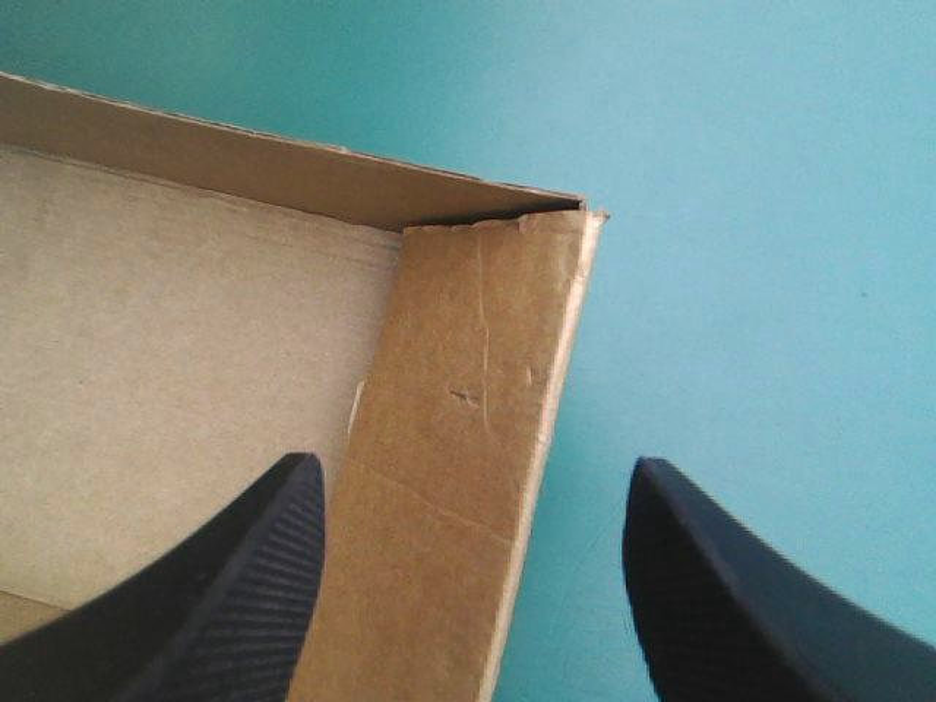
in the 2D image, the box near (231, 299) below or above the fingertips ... above
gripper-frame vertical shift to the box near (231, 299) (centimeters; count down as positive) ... 2.5
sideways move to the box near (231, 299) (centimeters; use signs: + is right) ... -9.8
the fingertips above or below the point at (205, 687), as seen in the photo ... above
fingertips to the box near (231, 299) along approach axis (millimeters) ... 177
